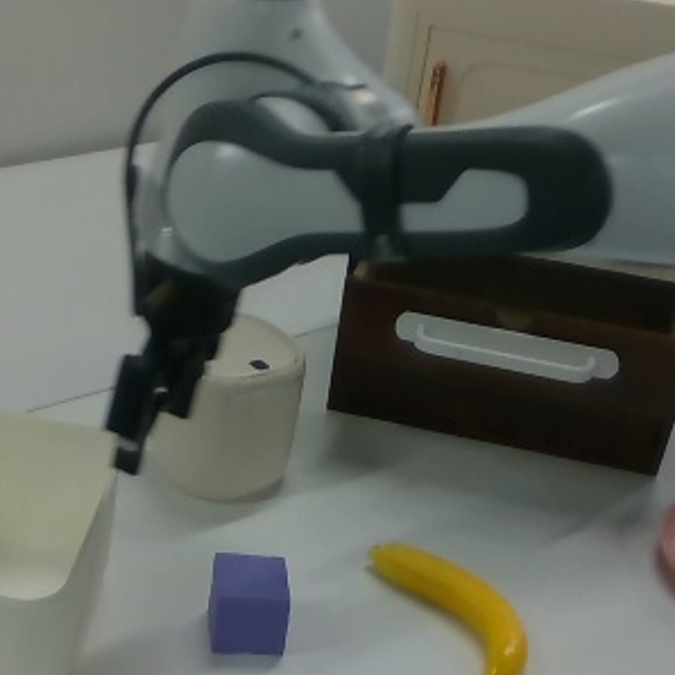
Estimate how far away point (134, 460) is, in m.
0.990
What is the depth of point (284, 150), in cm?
72.8
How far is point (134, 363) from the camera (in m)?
0.929
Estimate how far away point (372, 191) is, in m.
0.707
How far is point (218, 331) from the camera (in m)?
0.952
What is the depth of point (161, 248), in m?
0.904
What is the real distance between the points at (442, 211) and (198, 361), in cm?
35.9
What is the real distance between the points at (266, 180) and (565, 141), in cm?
15.9
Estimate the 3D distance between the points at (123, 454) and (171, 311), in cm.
11.5
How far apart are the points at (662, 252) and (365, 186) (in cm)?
15.1
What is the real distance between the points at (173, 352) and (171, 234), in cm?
9.2
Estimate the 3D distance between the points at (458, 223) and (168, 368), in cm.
31.5
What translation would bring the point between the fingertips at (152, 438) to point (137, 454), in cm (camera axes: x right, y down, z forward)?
-0.8, 1.3, -5.1
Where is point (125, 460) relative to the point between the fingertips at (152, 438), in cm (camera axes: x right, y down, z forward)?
-1.6, 1.7, -5.0
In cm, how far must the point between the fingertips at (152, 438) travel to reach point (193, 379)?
5.6
